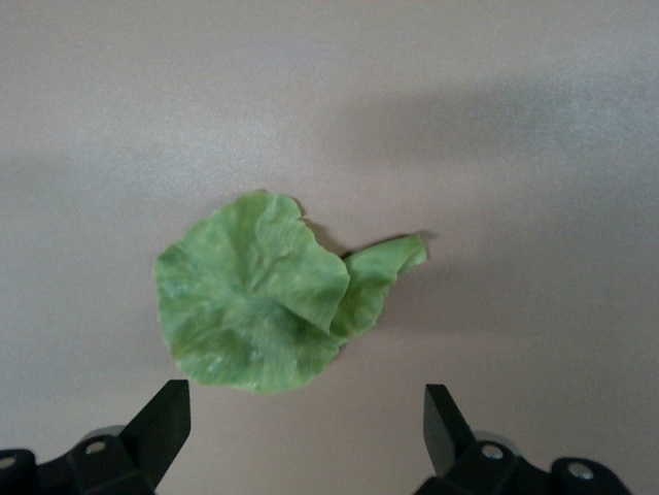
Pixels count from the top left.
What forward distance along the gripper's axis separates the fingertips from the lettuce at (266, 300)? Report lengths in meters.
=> It's 0.058 meters.
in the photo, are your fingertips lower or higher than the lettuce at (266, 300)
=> In the photo, the fingertips appear lower than the lettuce at (266, 300).
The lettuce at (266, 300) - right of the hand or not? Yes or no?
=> no
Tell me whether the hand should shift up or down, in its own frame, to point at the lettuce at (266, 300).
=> Move the gripper up.
